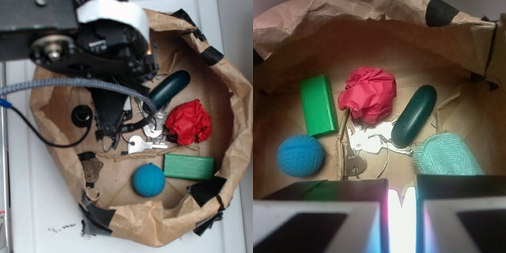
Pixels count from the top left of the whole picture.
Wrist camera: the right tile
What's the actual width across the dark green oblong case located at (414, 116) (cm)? roughly 2.6 cm
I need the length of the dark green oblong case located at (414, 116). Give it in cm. Estimated 7.2 cm.
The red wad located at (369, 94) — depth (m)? About 0.156 m from the camera.
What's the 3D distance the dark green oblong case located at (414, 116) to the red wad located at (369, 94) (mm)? approx 49 mm
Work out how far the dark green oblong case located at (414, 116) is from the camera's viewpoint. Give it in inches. Close to 6.8 in.
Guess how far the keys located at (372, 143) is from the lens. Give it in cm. I'd estimate 19.0 cm.
